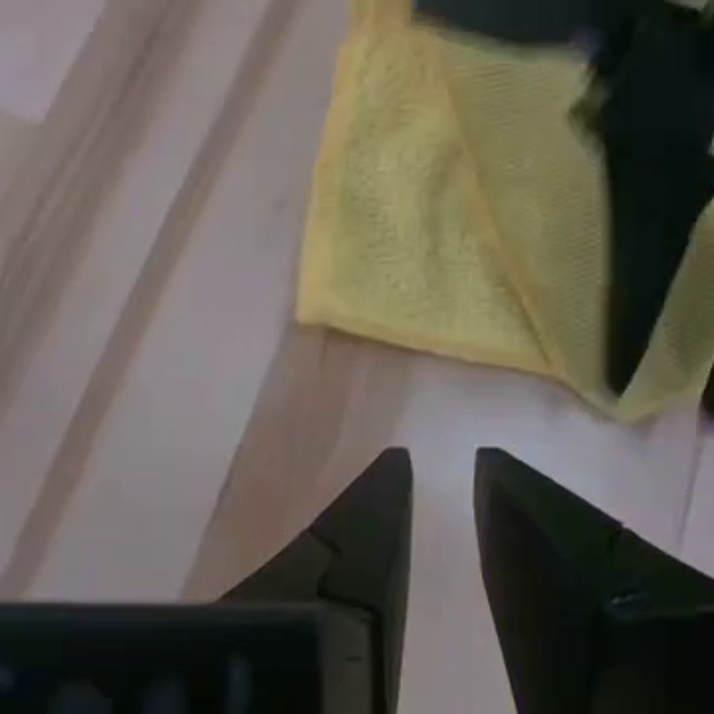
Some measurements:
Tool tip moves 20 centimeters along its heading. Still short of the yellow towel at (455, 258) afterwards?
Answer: Nope
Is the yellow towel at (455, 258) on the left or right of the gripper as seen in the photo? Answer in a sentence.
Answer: Measured against the claw, the yellow towel at (455, 258) lies right.
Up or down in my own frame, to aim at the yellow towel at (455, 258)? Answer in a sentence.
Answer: To be aimed dead at the yellow towel at (455, 258), I should move in my camera view up.
